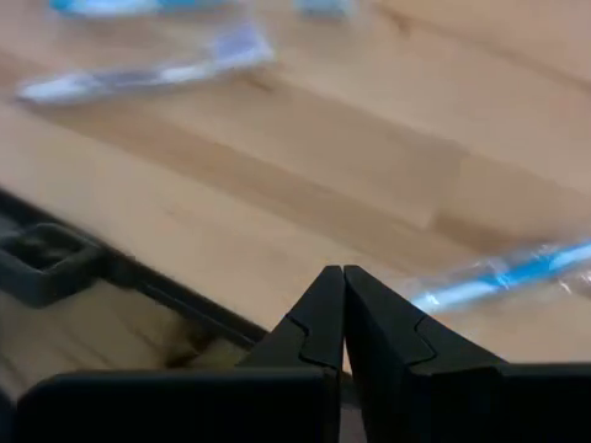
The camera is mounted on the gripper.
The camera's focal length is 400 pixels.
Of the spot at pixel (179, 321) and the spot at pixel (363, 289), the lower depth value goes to the spot at pixel (363, 289).
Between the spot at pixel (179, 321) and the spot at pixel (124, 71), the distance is 6 inches.
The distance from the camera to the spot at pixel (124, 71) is 9 inches.
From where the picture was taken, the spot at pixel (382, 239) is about 8 inches away.
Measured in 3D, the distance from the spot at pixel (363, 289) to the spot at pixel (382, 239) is 5 inches.
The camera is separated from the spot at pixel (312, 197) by 9 inches.
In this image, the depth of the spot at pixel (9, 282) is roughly 9 inches.
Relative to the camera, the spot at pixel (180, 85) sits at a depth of 9 inches.
